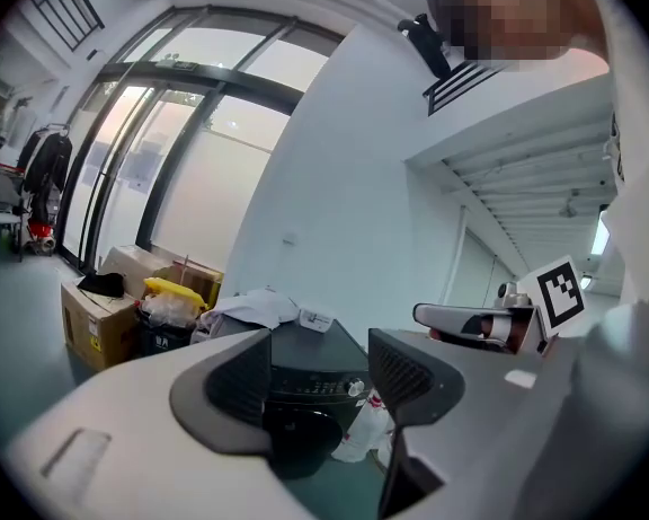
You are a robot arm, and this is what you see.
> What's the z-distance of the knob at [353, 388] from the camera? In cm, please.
46.6 cm
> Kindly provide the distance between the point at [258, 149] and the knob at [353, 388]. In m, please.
1.797 m
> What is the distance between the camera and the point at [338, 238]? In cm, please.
130.6 cm
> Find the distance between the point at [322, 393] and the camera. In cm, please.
44.1 cm
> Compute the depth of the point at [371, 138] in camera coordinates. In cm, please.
130.0 cm
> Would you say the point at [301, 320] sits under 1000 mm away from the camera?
Yes
